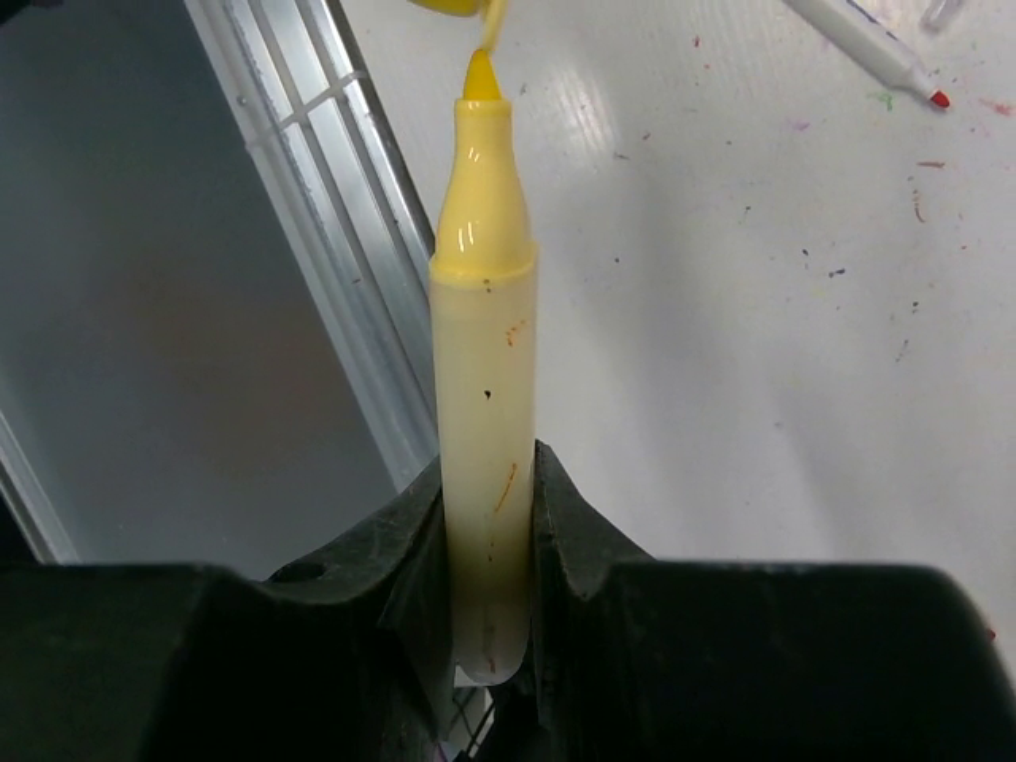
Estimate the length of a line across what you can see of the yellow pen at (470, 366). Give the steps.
Real span ≈ 1.4 cm
Edges: (435, 366), (534, 366)
Apparent span = 534 - 435 = 99 px
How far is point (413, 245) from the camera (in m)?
0.35
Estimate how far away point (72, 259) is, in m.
0.47
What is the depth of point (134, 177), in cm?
41.7
